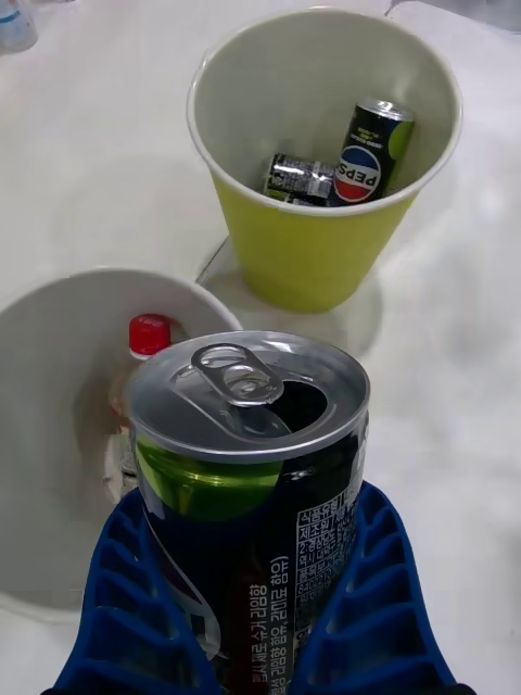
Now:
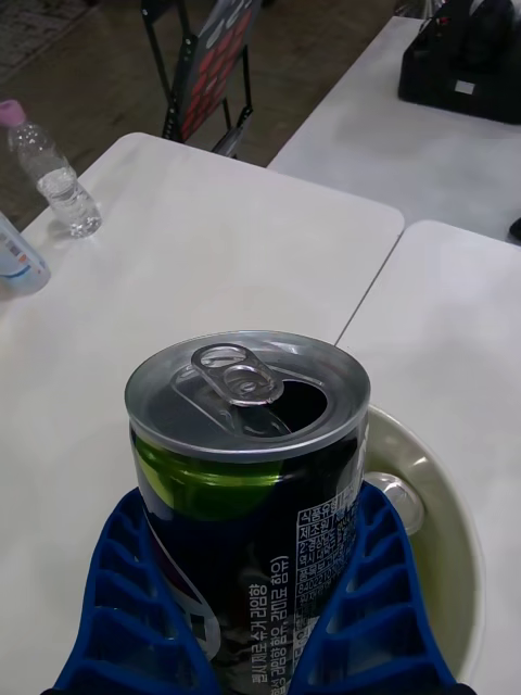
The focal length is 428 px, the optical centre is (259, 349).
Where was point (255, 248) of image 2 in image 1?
[250, 18]
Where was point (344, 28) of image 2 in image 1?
out of view
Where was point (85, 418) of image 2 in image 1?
[92, 156]
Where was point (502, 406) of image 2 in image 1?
[464, 146]
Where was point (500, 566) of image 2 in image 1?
[453, 252]
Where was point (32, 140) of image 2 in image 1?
out of view
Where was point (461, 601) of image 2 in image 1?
[443, 136]
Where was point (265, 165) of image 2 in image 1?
hidden
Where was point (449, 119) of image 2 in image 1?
out of view
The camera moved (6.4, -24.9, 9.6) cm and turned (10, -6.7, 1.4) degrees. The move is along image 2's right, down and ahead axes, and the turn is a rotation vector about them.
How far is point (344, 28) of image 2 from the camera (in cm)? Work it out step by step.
Same point in image 1: out of view, so can't triangulate
Depth ~ 248.7 cm
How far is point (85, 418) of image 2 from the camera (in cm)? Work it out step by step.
Same point in image 1: (92, 156)
Lens distortion: small
With the camera's turn undone = (92, 156) rotated by (-10, 6.7, -1.4) degrees = (152, 248)
Parallax in y = 248 - 418 = -170 px
Pixels from centre = 248 - 349 = -101 px
Depth = (focal length * move down - pixels from centre * move ahead) / parallax = (428 * (-24.9) - (-101) * 9.6) / (-170) = (-10657.2 - (-969.6)) / (-170) = -9687.6 / (-170) = 57.0 cm
